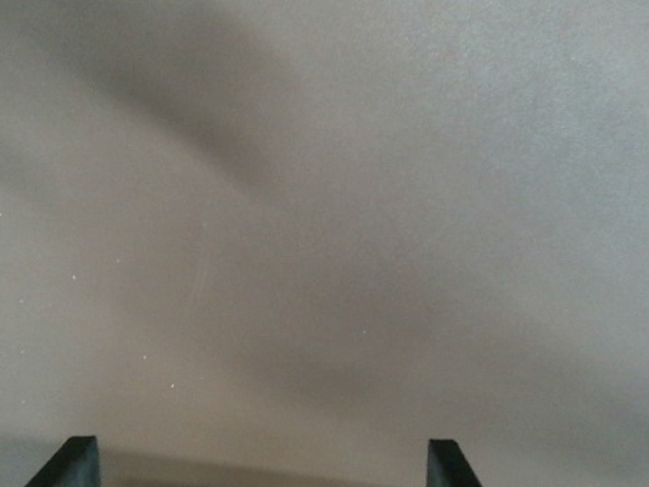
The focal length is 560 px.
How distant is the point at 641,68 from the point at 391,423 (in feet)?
0.743

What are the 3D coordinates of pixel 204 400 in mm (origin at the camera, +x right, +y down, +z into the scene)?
(-68, 89, 311)

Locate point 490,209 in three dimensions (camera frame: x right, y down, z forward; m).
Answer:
(0.075, -0.015, 0.257)

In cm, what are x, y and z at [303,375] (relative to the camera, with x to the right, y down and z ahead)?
(-1.2, 7.3, 30.7)

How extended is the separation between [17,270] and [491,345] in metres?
0.244

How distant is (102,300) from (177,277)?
0.131 feet

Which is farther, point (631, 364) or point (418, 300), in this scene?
point (631, 364)

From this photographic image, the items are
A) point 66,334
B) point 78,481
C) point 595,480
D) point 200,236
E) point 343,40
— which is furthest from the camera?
point 595,480

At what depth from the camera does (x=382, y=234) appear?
10.18 inches

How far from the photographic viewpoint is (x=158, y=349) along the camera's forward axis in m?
0.286

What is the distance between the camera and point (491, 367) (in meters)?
0.316

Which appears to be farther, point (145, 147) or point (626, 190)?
point (626, 190)

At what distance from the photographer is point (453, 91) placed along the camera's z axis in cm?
22.3

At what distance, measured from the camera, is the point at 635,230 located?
0.271 metres

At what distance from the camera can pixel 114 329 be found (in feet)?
0.904

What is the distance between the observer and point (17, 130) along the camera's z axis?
21.3cm

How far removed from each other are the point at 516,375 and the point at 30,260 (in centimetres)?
26.5

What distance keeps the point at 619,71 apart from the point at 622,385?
0.650 ft

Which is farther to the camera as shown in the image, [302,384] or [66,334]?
[302,384]

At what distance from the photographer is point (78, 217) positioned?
238mm

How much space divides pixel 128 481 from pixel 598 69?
1.138 ft

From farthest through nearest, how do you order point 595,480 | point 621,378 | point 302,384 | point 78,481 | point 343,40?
point 595,480 → point 621,378 → point 302,384 → point 343,40 → point 78,481

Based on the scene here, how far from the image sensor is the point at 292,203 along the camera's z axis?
0.802 feet
